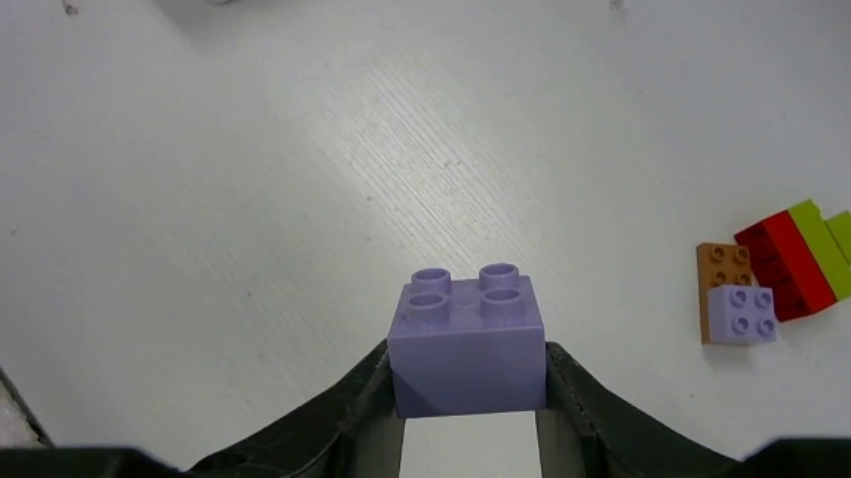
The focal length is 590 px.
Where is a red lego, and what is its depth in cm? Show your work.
Pixel: (786, 266)
Edge pixels: (761, 221), (810, 314)
Size in pixels = √((810 − 761)² + (314 − 221)²) = 105 px
Physical size ≈ 6.2 cm
Depth = focal length × physical size ÷ size in pixels = 590 × 6.2 ÷ 105 = 34.8 cm
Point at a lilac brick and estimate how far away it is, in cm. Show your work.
Pixel: (466, 339)
Edge pixels: (388, 345), (543, 335)
Size in pixels = √((543 − 388)² + (345 − 335)²) = 155 px
Physical size ≈ 3.1 cm
Depth = focal length × physical size ÷ size in pixels = 590 × 3.1 ÷ 155 = 11.8 cm
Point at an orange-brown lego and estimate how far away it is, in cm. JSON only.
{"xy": [722, 262], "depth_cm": 36.2}
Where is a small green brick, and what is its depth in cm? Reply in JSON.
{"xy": [845, 284], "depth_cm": 34.6}
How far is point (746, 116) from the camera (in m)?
0.404
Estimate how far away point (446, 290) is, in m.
0.138
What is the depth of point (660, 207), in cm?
37.6
